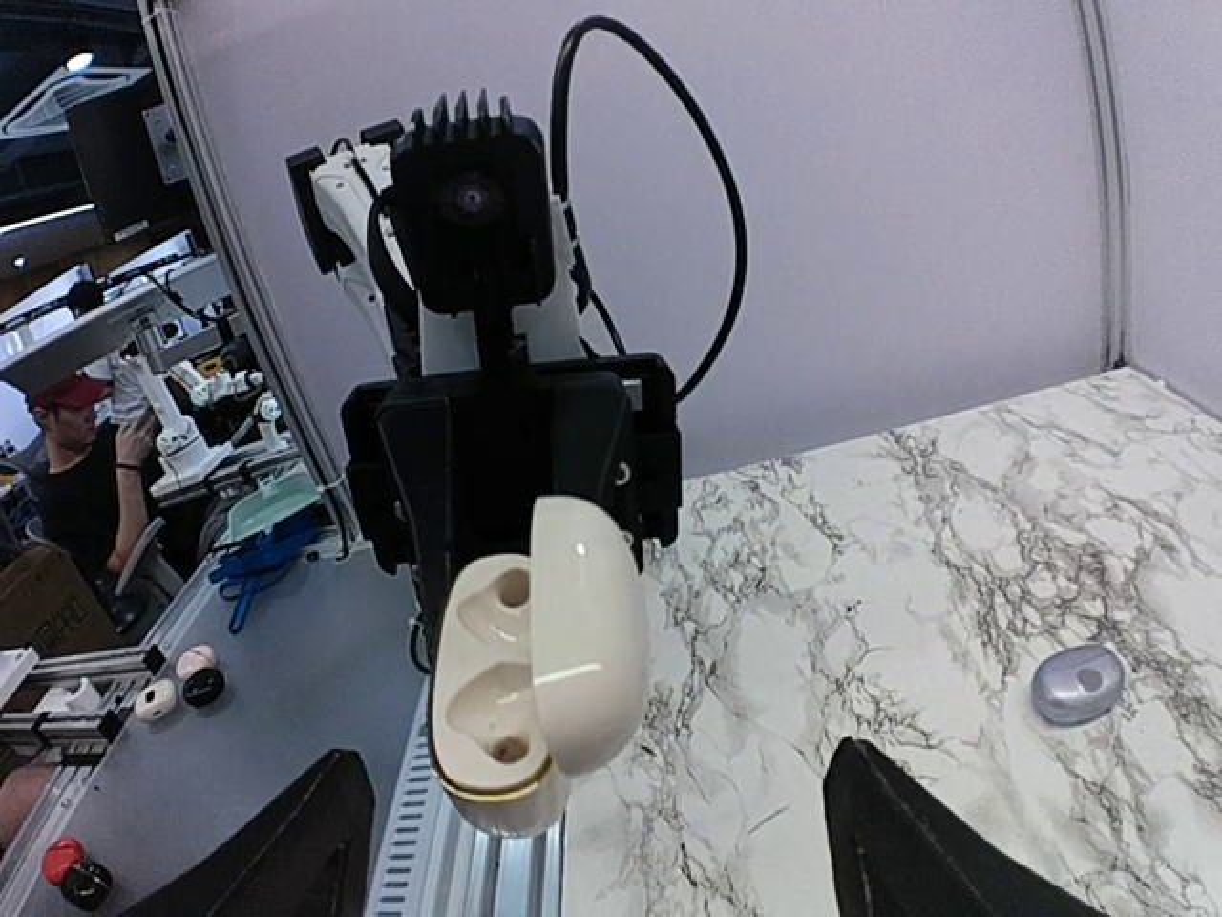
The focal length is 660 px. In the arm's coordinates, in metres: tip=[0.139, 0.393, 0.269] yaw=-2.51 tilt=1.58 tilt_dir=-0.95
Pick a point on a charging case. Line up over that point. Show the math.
Charging case: at (541, 673)
Spot straight below the gripper: (602, 788)
Error right in the picture ≈ -0.006 m
Error up in the picture ≈ 0.013 m
Picture right, in the arm's axes = (cos(yaw), sin(yaw)) = (cos(-2.51), sin(-2.51)) = (-0.807, -0.590)
Picture up, in the arm's axes = (-sin(yaw), cos(yaw)) = (0.590, -0.807)
Move = error right * picture right + error up * picture up = -0.006 * (-0.807, -0.590) + 0.013 * (0.590, -0.807) = (0.013, -0.007) m
Goal = tip + move = (0.139, 0.393) + (0.013, -0.007) = (0.152, 0.386) m
Length of the move = sqrt(0.013^2 + (-0.007)^2) = 0.015 m
Lined up before the move (within 0.02 m)? 0.015 < 0.02, so yes
